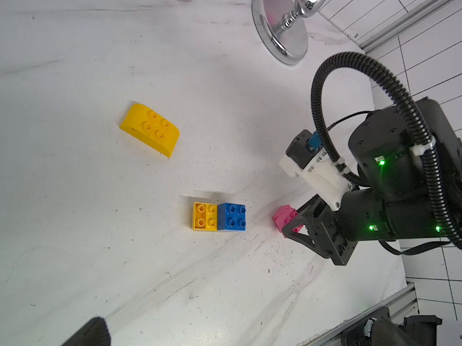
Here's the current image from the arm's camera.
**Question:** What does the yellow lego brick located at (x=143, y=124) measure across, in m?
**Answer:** 0.035m

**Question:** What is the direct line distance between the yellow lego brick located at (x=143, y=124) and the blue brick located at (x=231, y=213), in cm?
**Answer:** 14.2cm

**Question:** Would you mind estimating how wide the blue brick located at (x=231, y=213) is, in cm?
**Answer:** 3.6cm

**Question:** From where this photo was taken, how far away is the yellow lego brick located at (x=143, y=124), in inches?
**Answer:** 11.0in

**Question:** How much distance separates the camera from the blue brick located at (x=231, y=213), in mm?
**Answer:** 313mm

